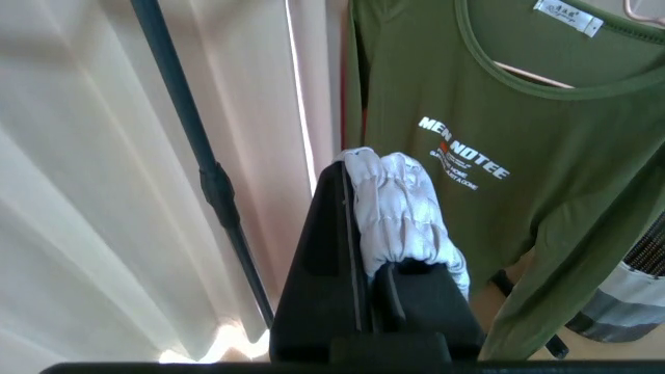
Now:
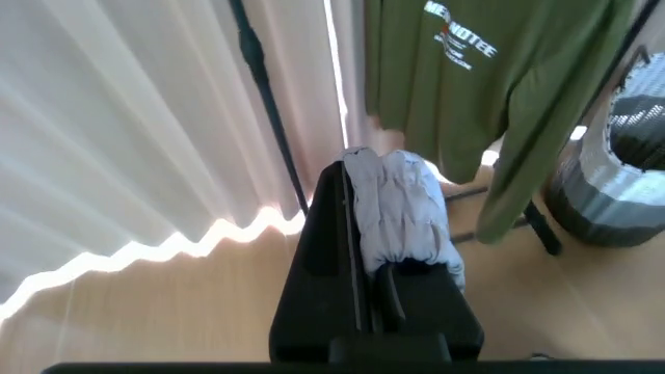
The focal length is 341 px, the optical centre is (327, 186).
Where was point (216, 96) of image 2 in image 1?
[165, 215]
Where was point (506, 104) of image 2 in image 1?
[531, 235]
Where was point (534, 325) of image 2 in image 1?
out of view
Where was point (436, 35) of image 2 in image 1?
[433, 151]
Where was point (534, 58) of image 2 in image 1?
[568, 191]
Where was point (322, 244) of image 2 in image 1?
on the gripper
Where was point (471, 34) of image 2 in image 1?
[478, 155]
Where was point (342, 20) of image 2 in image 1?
[319, 133]
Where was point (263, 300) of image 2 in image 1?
out of view
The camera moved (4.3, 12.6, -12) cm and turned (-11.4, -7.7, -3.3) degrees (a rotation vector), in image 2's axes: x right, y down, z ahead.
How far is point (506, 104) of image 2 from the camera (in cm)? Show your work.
Same point in image 1: (531, 235)
Lens distortion: small
Without the rotation = (531, 235) rotated by (11.4, 7.7, 3.3) degrees = (594, 182)
Parallax in x = 594 - 506 = 88 px
Pixels from centre = 594 - 327 = 267 px
Depth = (focal length · move right - pixels from centre · move ahead) / parallax = (341 · 4.3 - 267 · (-12)) / 88 = (1466.3 - (-3204)) / 88 = 4670.3 / 88 = 53.1 cm
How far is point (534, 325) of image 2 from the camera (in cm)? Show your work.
Same point in image 1: out of view, so can't triangulate
Estimated depth ≈ 97.2 cm
